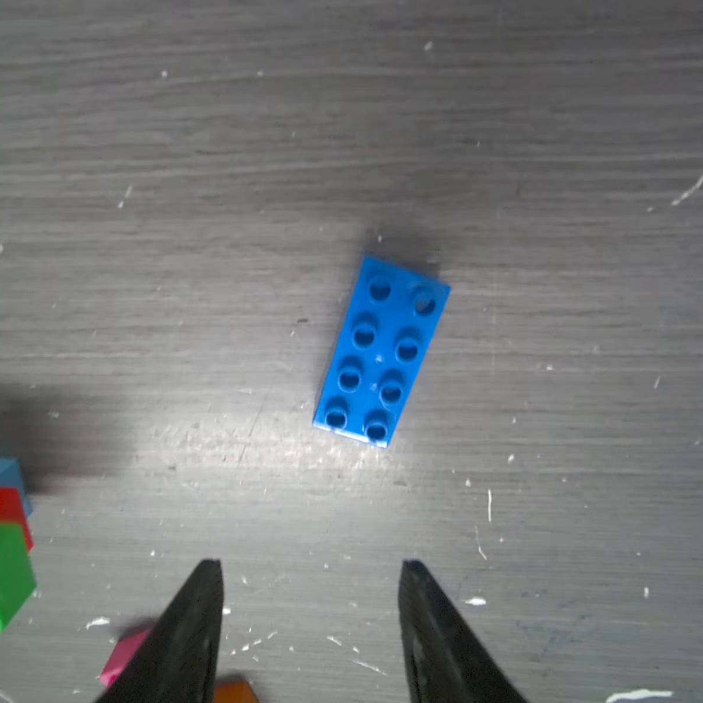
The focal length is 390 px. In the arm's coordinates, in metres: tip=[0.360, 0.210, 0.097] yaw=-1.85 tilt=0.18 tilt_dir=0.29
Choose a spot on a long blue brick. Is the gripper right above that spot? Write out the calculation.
Long blue brick: at (381, 354)
Spot straight below the gripper: (345, 416)
Offset right in the image: about 0.013 m
Offset up in the image: about 0.034 m
Image right, in the arm's axes = (cos(yaw), sin(yaw)) = (cos(-1.85), sin(-1.85)) = (-0.276, -0.961)
Image up, in the arm's axes = (-sin(yaw), cos(yaw)) = (0.961, -0.276)
Move = offset right * image right + offset up * image up = 0.013 * (-0.276, -0.961) + 0.034 * (0.961, -0.276) = (0.029, -0.022) m
Target = tip + move = (0.360, 0.210) + (0.029, -0.022) = (0.389, 0.188) m
Length of the move = sqrt(0.029^2 + (-0.022)^2) = 0.036 m
Lined up (within 0.02 m)? 0.036 >= 0.02, so no
